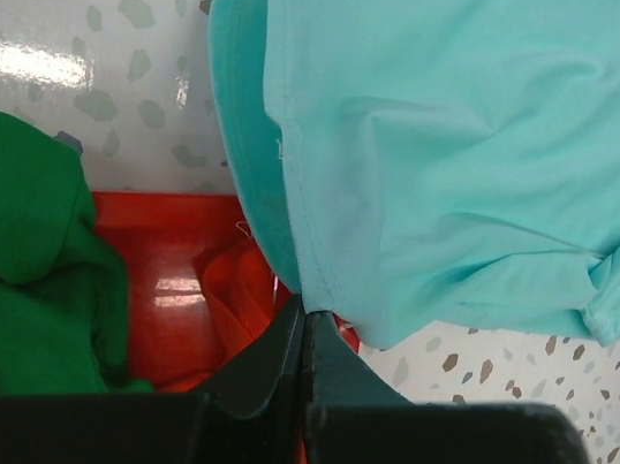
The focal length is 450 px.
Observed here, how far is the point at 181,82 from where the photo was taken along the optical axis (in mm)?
241

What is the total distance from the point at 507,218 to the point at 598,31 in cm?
15.8

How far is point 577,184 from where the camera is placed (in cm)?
34.6

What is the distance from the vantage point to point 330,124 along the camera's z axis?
0.244m

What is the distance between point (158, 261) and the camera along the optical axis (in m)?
0.248

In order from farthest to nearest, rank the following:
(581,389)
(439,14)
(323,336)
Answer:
(581,389)
(439,14)
(323,336)

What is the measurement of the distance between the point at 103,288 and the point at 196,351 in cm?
8.6

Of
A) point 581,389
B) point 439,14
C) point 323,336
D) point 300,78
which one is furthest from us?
point 581,389

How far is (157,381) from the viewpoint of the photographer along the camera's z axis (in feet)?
0.853

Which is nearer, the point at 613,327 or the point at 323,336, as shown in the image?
the point at 323,336

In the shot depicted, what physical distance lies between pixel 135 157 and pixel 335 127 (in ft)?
0.353

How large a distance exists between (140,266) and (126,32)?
11.9 centimetres

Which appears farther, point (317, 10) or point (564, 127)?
point (564, 127)

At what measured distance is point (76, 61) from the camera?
223 millimetres

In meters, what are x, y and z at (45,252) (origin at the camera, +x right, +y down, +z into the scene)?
(-0.091, 0.007, 0.158)

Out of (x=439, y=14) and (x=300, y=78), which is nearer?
(x=300, y=78)

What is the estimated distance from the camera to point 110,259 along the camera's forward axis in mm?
189

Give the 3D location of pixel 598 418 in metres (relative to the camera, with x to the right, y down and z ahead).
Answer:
(0.284, 0.184, 0.425)

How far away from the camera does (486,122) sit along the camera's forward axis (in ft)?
0.965

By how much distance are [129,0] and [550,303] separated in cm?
34.4

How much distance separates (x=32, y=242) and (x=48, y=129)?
9.7 cm

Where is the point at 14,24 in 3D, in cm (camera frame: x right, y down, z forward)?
(-13.7, -9.6, 21.2)

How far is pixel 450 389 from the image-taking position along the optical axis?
1.143ft
